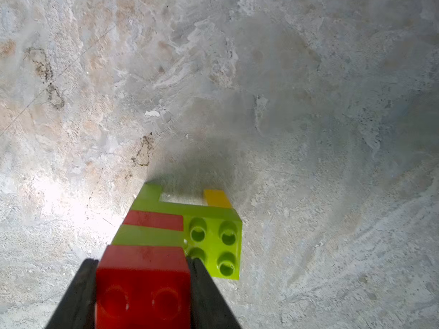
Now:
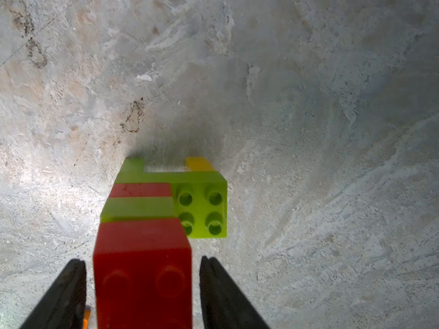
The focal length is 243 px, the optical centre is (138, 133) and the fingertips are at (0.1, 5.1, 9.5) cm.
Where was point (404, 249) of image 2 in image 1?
out of view
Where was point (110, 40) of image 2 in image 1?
[120, 80]
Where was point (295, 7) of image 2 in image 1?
[300, 37]
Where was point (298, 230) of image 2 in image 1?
[324, 268]
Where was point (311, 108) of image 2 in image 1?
[326, 136]
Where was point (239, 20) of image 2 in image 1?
[243, 54]
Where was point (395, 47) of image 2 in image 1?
[417, 70]
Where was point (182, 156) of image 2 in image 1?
[193, 189]
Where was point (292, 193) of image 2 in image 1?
[313, 228]
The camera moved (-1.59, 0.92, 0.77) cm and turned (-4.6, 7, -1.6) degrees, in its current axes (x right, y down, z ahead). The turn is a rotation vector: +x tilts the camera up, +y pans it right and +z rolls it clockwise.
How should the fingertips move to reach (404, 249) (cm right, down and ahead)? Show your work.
Match in image 1: out of view, so can't triangulate
Depth ≈ 20.0 cm
Right of the camera ≈ 22.0 cm
Down from the camera ≈ 9.0 cm
Offset = (right, down, depth) - fingertips = (22.0, 9.0, 20.0) - (0.1, 5.1, 9.5) = (21.9, 3.9, 10.5) cm
Between the fingers? no
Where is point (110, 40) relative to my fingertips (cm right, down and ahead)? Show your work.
Match in image 1: (120, 80)
Lens distortion: small
Corrected for the turn = (120, 80) rotated by (4.6, -7, 1.6) degrees = (91, 57)
Disparity in x = 91 - 110 = -19 px
Pixels from centre = 91 - 138 = -47 px
Depth = (focal length * move right - pixels from centre * move ahead) / disparity = (243 * (-1.59) - (-47) * 0.77) / (-19) = (-386.37 - (-36.19)) / (-19) = -350.18 / (-19) = 18.4 cm
Right of the camera ≈ -2.1 cm
Down from the camera ≈ -6.6 cm
Offset = (right, down, depth) - fingertips = (-2.1, -6.6, 18.4) - (0.1, 5.1, 9.5) = (-2.2, -11.7, 8.9) cm
Between the fingers? no
